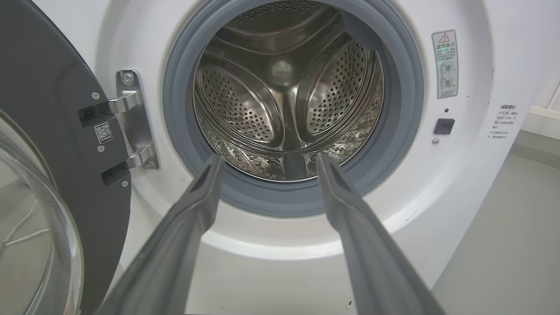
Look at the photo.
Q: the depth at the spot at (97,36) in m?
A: That's 0.240 m.
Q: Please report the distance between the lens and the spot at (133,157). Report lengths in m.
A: Looks like 0.298 m.
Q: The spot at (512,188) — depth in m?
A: Looks like 0.974 m.
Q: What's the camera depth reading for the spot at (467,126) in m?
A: About 0.310 m from the camera.
